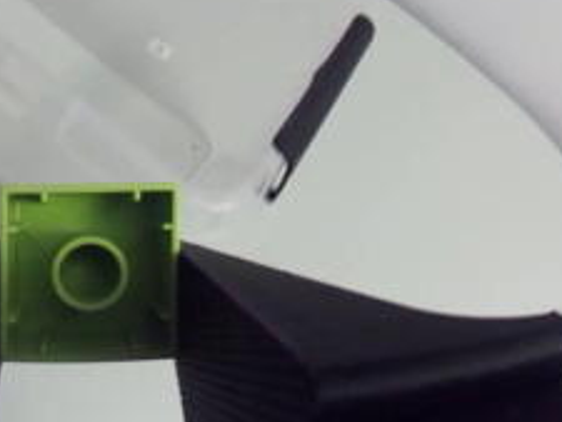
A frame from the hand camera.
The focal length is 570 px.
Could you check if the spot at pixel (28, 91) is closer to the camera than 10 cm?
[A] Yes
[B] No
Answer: B
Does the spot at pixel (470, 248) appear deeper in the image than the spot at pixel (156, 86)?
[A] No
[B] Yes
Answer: B
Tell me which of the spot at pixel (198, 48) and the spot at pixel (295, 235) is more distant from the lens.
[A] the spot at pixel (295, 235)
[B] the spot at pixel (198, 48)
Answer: A
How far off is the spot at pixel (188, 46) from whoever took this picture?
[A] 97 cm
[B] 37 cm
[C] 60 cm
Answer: B
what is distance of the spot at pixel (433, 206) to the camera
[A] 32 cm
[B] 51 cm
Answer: B
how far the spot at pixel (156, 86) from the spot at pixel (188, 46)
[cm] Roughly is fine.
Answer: 5 cm.
